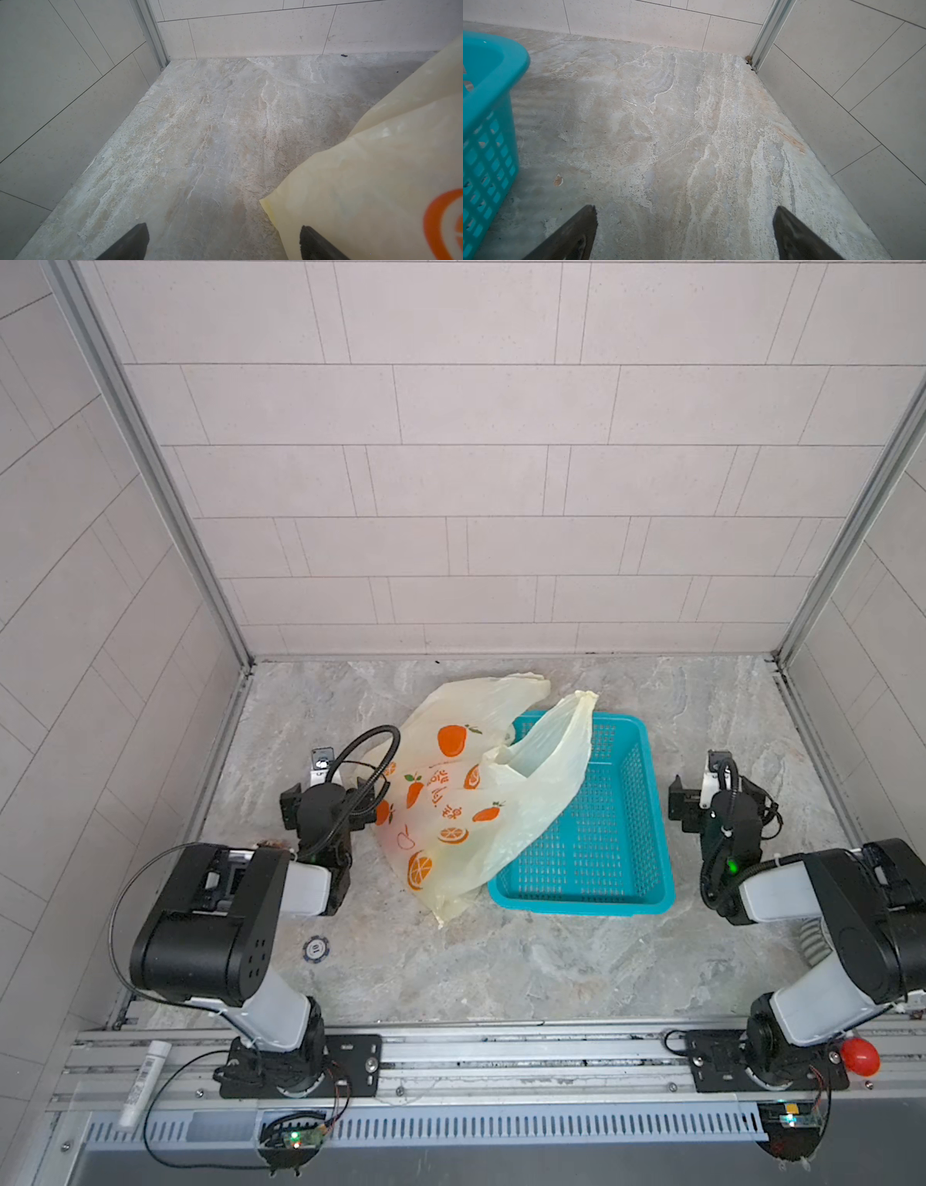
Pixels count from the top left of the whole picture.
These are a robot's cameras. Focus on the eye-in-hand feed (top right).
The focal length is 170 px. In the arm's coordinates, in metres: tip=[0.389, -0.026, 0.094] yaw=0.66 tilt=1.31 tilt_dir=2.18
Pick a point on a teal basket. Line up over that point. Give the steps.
Teal basket: at (485, 110)
Spot straight below the gripper: (666, 252)
Error right in the picture ≈ -0.103 m
Error up in the picture ≈ 0.029 m
Picture right, in the arm's axes = (cos(yaw), sin(yaw)) = (cos(0.66), sin(0.66)) = (0.790, 0.613)
Picture up, in the arm's axes = (-sin(yaw), cos(yaw)) = (-0.613, 0.790)
Move = error right × picture right + error up × picture up = -0.103 × (0.790, 0.613) + 0.029 × (-0.613, 0.790) = (-0.099, -0.040) m
Target = tip + move = (0.389, -0.026) + (-0.099, -0.040) = (0.290, -0.066) m
Length of the move = √((-0.099)² + (-0.040)²) = 0.107 m
Lined up already (within 0.02 m)? 0.107 ≥ 0.02, so no
